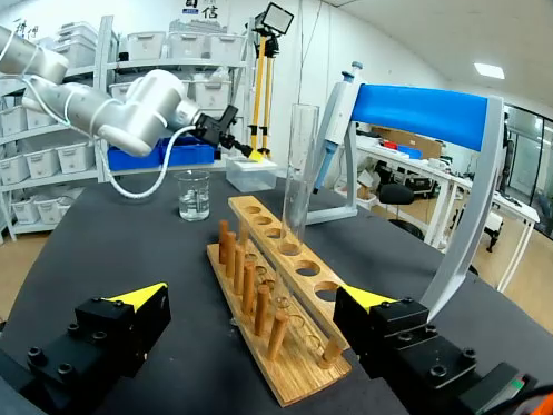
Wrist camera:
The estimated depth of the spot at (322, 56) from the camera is 2.46 meters.
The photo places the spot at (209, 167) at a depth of 1.85 meters.
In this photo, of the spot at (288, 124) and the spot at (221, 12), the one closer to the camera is the spot at (221, 12).
